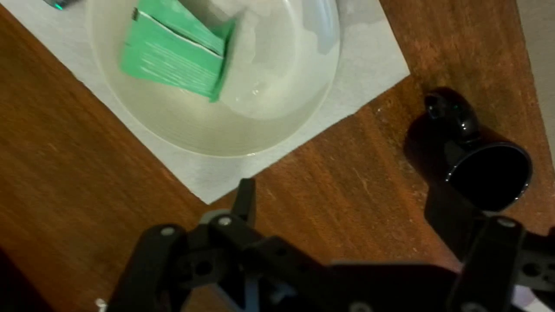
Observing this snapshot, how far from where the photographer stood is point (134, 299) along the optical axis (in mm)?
80

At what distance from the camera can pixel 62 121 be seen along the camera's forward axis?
340 mm

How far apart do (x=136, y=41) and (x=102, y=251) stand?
29.6 cm

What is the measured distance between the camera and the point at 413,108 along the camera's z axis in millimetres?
359

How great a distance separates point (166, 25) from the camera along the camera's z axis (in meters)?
0.272

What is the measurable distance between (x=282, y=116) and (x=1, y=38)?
0.902 feet

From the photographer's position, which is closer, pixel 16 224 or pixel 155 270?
pixel 155 270

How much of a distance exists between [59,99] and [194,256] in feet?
1.013

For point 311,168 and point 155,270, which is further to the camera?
point 311,168

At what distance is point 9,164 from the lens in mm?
360

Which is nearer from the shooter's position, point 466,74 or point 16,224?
point 466,74

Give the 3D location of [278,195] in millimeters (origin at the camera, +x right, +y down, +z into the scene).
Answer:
(-2, 49, 403)

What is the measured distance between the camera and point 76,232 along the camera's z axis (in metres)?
0.412

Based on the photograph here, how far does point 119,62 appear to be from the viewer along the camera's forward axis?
11.56 inches

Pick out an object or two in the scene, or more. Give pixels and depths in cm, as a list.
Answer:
- cup (488, 175): 32.7 cm

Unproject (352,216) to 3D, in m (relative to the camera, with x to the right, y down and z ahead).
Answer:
(0.098, 0.080, 0.428)

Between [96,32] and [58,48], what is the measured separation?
0.059 m

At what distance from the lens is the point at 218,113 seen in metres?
0.337
